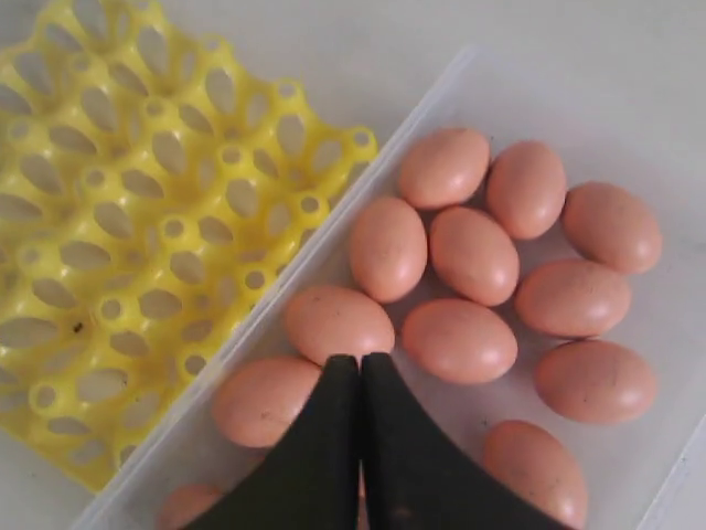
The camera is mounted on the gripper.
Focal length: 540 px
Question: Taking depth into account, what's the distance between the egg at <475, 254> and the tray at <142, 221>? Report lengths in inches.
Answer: Roughly 6.9 in.

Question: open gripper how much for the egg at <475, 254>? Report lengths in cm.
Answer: Around 5.4 cm, I'd say.

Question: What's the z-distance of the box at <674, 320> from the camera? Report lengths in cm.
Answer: 32.3 cm, roughly.

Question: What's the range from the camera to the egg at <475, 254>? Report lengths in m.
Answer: Estimated at 0.274 m.

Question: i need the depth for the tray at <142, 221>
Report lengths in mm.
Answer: The depth is 289 mm.

